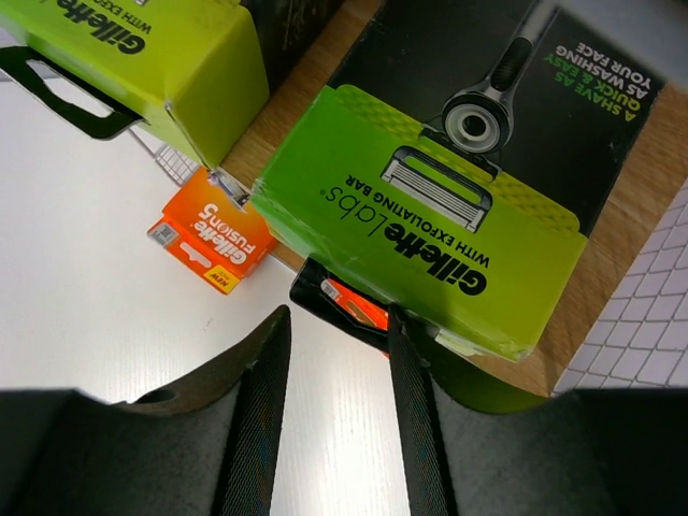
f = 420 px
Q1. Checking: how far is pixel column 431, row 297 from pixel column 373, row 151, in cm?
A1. It's about 5.3 centimetres.

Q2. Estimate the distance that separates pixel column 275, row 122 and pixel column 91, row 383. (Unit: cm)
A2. That's roughly 35.1 centimetres.

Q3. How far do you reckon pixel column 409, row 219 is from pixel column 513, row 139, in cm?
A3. Somewhere around 4.9 centimetres.

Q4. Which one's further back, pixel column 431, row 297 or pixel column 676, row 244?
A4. Pixel column 676, row 244, by depth.

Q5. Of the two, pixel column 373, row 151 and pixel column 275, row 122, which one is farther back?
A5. pixel column 275, row 122

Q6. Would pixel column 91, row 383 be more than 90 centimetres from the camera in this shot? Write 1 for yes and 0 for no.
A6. 0

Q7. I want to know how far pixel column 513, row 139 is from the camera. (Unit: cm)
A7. About 14.7 centimetres from the camera.

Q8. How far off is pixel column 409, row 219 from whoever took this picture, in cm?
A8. I'd estimate 13.8 centimetres.

